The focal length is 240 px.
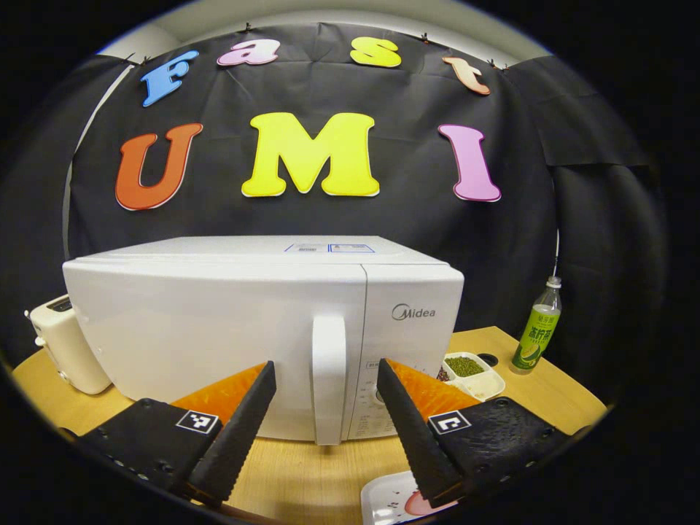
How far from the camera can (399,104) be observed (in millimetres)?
510

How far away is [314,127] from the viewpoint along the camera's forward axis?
0.497m

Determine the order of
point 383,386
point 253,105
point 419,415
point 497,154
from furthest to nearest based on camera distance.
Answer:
point 497,154
point 253,105
point 383,386
point 419,415

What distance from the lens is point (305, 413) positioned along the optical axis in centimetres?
16.6

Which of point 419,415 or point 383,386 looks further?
point 383,386

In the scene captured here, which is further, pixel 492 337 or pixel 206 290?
pixel 492 337

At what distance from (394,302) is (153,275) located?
0.175m

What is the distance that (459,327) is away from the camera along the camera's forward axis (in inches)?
24.22

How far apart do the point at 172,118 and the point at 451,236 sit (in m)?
0.900

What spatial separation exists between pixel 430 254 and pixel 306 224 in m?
0.316

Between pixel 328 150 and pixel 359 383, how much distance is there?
549mm

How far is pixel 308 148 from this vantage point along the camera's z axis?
0.502 meters

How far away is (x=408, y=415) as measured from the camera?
0.287ft

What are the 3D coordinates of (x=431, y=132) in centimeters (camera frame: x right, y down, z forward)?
(23.8, -41.5, 53.5)

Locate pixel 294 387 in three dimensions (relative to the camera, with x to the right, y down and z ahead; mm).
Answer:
(-42, 113, 157)

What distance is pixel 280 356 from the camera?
0.491 ft

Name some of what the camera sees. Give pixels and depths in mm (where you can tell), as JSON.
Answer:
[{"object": "wooden table", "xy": [304, 474]}, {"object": "white microwave", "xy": [211, 327], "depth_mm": 139}, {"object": "green bottle", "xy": [537, 327]}, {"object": "cream toaster", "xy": [63, 349]}]

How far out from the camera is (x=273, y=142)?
48.5cm
